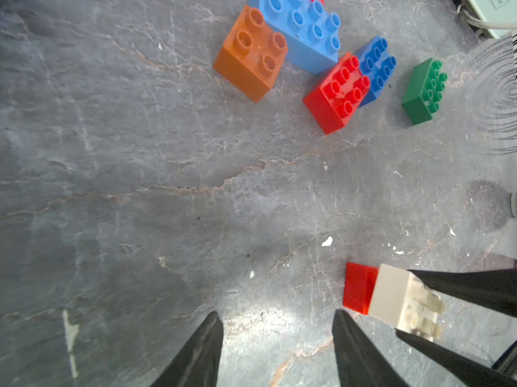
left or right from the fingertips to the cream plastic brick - Right.
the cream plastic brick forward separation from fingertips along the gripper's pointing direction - 24 mm.
